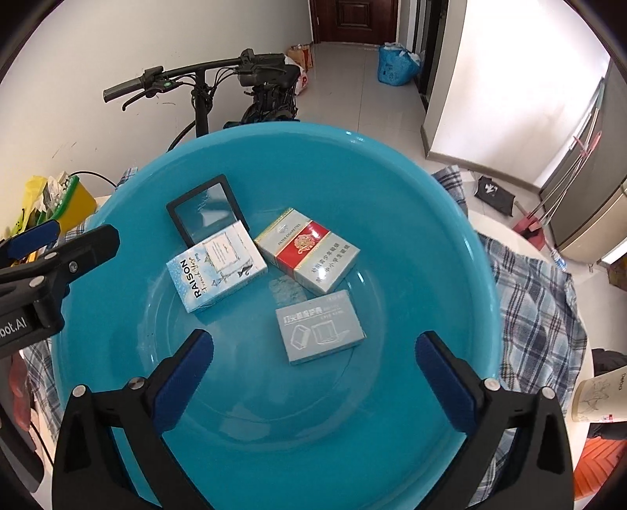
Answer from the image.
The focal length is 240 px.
What is the direct line distance between the spot at <234, 336> and the round teal plastic basin at <451, 220>?
Options: 40.0 centimetres | 77.2 centimetres | 20.7 centimetres
20.7 centimetres
Need depth of the pale blue cardboard box at <216, 271> from the camera.
Options: 14.3 centimetres | 21.4 centimetres | 48.2 centimetres | 32.1 centimetres
21.4 centimetres
I want to know how far the spot at <333, 371> is from the camera.
Options: 40.9 centimetres | 19.1 centimetres | 87.5 centimetres
19.1 centimetres
What's the camera's distance to the round teal plastic basin at <451, 220>?
Options: 9.2 centimetres | 14.8 centimetres
14.8 centimetres
